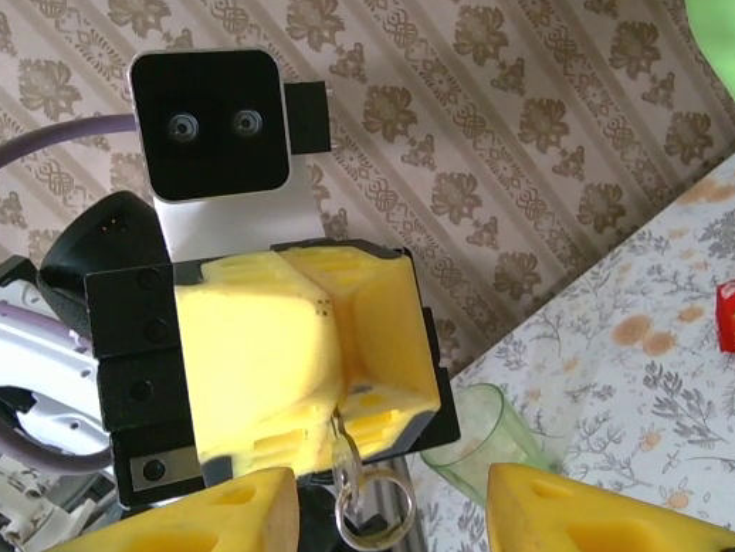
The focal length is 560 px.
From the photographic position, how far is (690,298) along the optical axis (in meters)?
0.497

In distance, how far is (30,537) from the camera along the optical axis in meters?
1.168

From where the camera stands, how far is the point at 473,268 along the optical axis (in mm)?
732

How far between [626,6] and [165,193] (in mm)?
684

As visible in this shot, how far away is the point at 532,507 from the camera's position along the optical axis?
72 millimetres

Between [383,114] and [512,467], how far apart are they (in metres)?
0.628

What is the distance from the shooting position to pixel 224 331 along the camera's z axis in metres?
0.100

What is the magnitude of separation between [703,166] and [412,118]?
39.4cm

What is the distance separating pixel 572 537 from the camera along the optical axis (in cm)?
6.8

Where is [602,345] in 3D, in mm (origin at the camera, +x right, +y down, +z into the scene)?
(231, 68, 535)

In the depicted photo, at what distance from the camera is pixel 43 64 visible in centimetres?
63.2

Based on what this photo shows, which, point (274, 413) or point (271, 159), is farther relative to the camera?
point (271, 159)

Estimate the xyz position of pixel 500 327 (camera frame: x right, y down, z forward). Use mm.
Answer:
(183, 70, 758)

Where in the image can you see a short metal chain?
(348, 464)

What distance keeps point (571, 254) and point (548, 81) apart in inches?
8.88

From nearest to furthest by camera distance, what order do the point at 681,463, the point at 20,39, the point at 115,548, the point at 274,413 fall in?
the point at 115,548 → the point at 274,413 → the point at 681,463 → the point at 20,39

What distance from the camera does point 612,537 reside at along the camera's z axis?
0.231ft

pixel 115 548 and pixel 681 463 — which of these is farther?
pixel 681 463
